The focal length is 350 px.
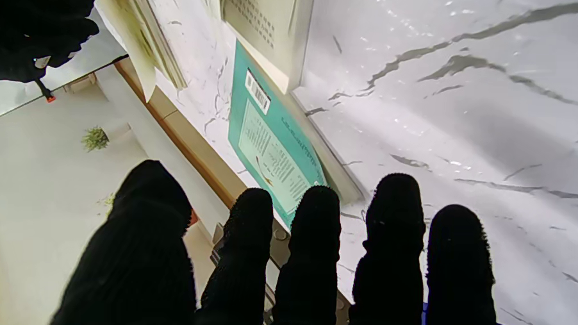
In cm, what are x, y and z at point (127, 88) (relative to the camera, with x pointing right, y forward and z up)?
(-47.4, 106.0, 21.3)

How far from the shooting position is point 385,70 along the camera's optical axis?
0.529 ft

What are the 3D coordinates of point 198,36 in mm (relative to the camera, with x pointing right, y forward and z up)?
(-88, 356, 122)

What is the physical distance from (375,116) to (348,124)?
0.03 metres

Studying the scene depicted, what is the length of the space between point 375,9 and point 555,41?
6.9cm

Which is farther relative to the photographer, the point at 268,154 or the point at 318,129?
the point at 268,154

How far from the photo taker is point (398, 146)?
18.1 cm

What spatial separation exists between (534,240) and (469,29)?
3.48 inches

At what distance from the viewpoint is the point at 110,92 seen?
41.61 inches

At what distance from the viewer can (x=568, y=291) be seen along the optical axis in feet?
0.45

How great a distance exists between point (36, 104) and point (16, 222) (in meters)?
0.42

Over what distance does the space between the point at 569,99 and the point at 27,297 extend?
0.86 m

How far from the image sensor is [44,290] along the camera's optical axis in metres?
0.67

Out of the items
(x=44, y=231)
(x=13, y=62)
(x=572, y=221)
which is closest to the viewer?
(x=572, y=221)

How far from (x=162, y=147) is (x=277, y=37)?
75.6 cm

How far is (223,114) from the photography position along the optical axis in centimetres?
44.0

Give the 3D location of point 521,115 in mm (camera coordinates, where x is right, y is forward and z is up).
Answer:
(79, 118, 16)

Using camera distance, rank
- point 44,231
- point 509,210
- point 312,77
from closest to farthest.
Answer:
point 509,210 → point 312,77 → point 44,231

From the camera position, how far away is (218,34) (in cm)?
30.8

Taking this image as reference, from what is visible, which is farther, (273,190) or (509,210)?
(273,190)

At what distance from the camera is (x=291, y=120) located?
0.25m

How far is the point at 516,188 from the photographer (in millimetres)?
134

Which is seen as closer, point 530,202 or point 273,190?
point 530,202
